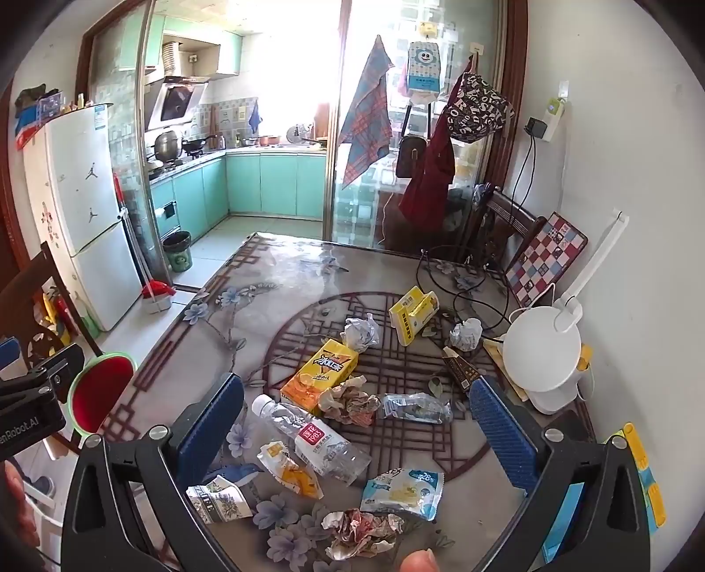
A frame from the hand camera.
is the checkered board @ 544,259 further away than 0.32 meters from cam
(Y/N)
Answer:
Y
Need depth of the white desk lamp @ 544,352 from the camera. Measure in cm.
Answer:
40.0
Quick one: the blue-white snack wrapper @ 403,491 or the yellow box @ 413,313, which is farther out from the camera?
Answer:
yellow box
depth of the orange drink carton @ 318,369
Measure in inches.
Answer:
15.8
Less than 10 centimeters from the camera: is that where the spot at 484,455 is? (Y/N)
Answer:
N
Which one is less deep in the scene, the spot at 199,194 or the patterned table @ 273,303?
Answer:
patterned table @ 273,303
